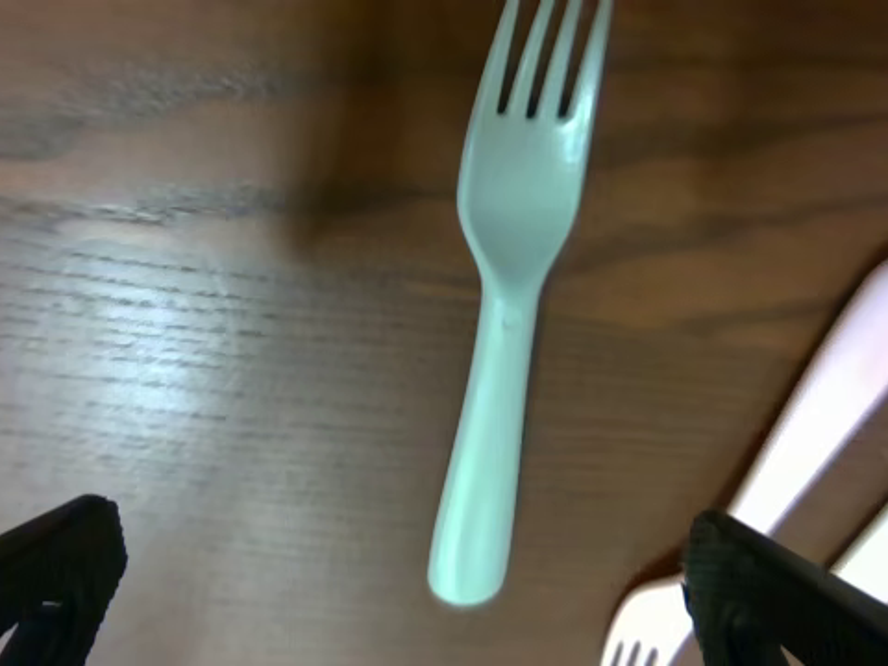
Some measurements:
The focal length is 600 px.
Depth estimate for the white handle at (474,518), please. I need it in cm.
16.3
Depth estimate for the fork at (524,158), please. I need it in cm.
12.4
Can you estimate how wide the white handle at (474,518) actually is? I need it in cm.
1.6
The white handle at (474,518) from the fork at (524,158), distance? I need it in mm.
95
